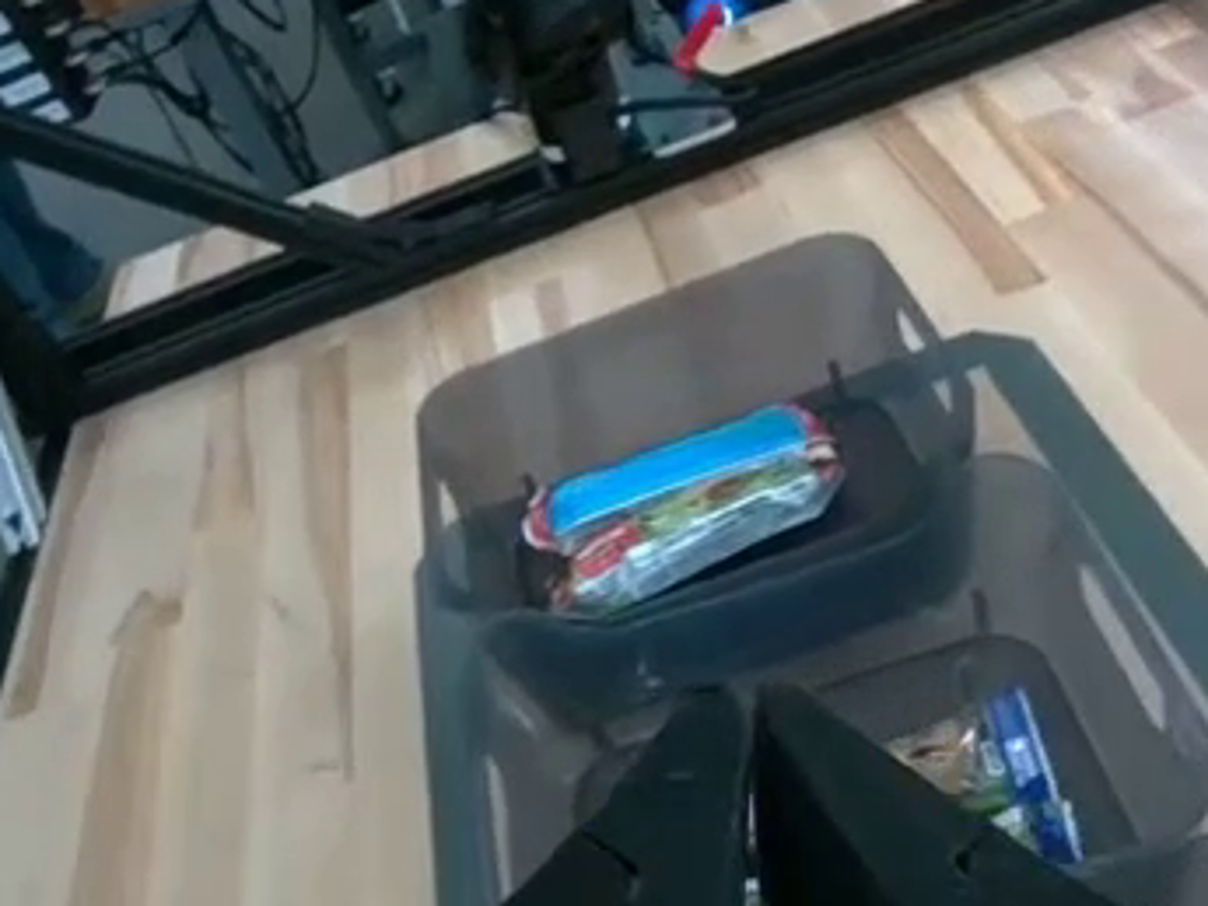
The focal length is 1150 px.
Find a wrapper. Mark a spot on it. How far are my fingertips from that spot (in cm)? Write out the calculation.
Where the fingertips would meet: pixel (771, 743), depth ≈ 10.9 cm
Wrapper: pixel (660, 515), depth ≈ 45.4 cm
Forward = object depth - fingertip depth = 45.4 - 10.9 = 34.5 cm
Right of the fingertips ≈ -1.0 cm
Down from the fingertips ≈ -3.1 cm
Straight-line distance = √(forward² + right² + down²) = √(34.5² + (-1.0)² + (-3.1)²) = 34.7 cm
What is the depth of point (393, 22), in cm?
264.3
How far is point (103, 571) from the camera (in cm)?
59.3
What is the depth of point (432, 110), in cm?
270.8
